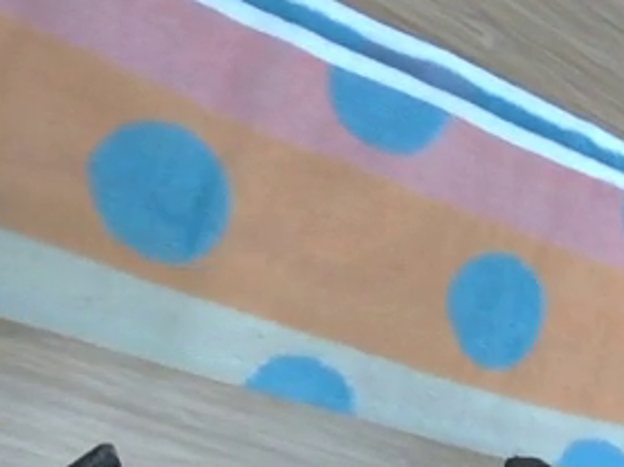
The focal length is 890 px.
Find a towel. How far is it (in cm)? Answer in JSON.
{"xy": [143, 147], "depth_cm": 28.5}
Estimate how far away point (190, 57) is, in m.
0.29
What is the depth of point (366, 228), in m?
0.32
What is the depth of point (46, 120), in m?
0.27
